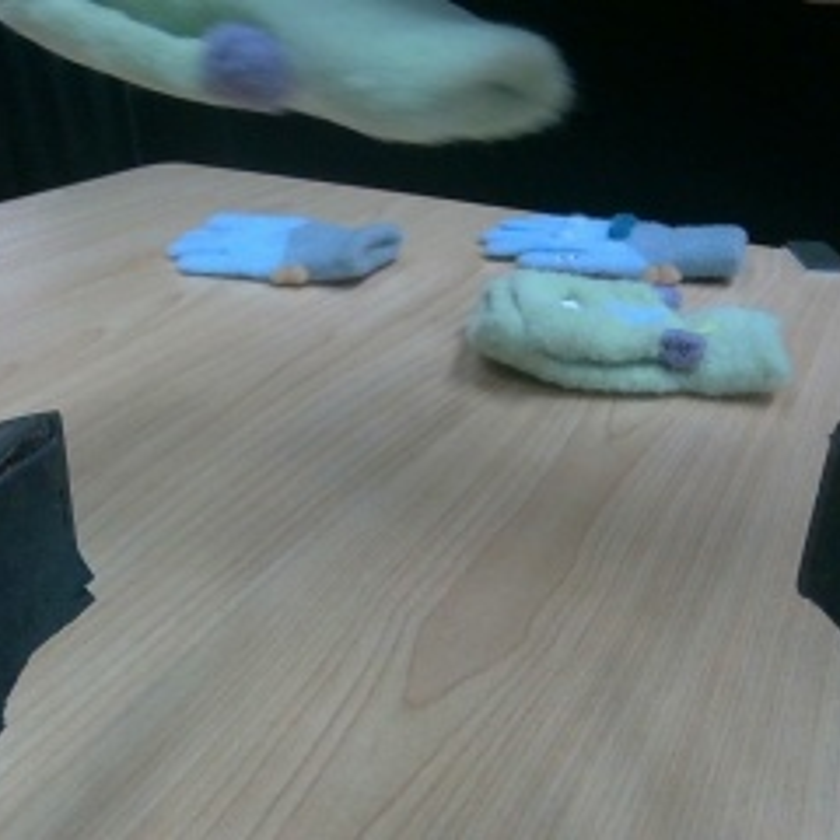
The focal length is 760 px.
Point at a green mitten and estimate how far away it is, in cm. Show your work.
Position in the image: (593, 334)
Opposite edges: (474, 321), (784, 353)
Apparent size = sqrt((784 - 474)^2 + (353 - 321)^2) = 312 px
Physical size: about 11.1 cm
Distance = focal length * physical size / apparent size = 760 * 11.1 / 312 = 27.0 cm
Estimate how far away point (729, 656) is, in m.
0.17
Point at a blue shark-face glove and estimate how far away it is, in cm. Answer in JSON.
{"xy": [250, 246], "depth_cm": 41.2}
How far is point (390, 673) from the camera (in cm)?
16.9
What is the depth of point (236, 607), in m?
0.19
